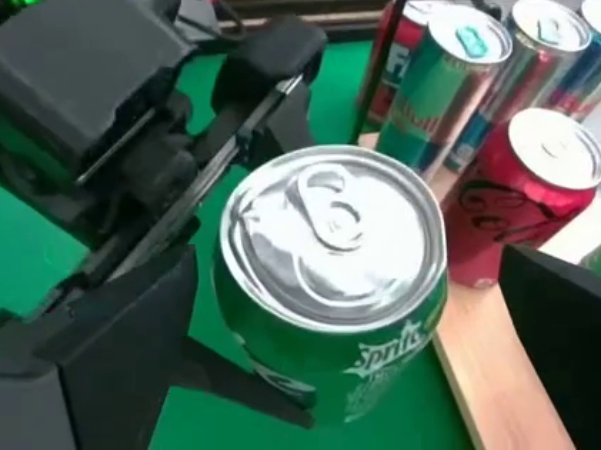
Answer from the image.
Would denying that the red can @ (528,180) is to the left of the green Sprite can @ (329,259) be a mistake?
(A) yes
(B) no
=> B
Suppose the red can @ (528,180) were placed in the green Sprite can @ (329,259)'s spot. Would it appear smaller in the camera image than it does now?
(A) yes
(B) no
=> B
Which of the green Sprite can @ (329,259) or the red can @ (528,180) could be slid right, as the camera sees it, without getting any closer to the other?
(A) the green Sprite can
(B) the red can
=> B
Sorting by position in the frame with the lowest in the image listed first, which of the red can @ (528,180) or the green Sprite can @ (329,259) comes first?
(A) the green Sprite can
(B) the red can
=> A
